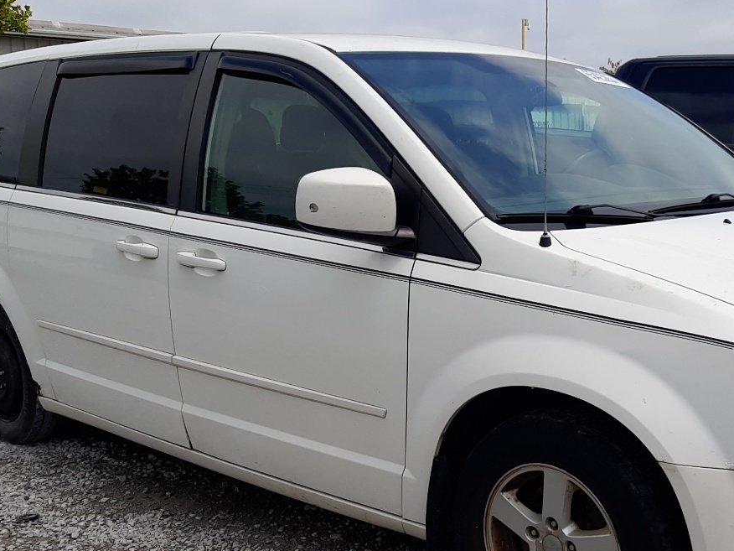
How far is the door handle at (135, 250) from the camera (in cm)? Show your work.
Edge pixels: (117, 248), (158, 251)
Physical span: about 14.1 cm
Span in the image = sqrt((158 - 117)^2 + (251 - 248)^2) = 41 px
Focal length: about 1010 px
Depth = focal length * physical span / span in the image = 1010 * 14.1 / 41 = 347.3 cm
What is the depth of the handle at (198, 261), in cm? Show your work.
Edge pixels: (175, 256), (226, 267)
Physical span: about 16.3 cm
Span in the image = sqrt((226 - 175)^2 + (267 - 256)^2) = 52 px
Depth = focal length * physical span / span in the image = 1010 * 16.3 / 52 = 316.6 cm
